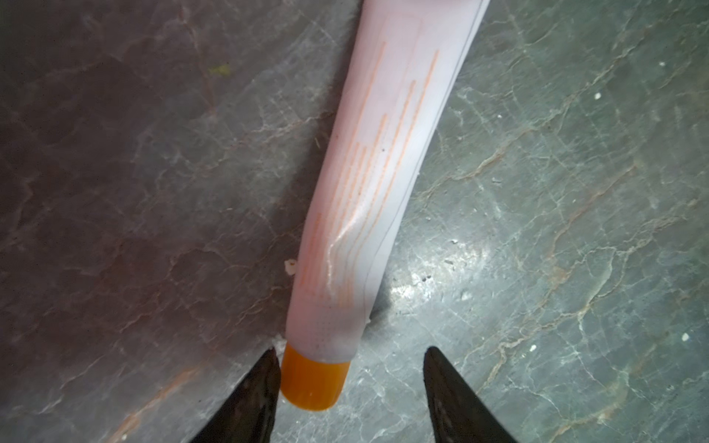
**Question:** I need the image direction: is the tube up or down from the orange cap at <311, 380> in this shot?
**Answer:** up

**Question:** If the gripper wants to line up with the orange cap at <311, 380>, which way should it move laterally?
**Answer:** left

**Question:** Which side should the gripper move toward to decrease its distance from the tube?
**Answer:** right

**Question:** Advancing 0.8 in: do the gripper fingertips pass the tube? (yes/no)
**Answer:** no

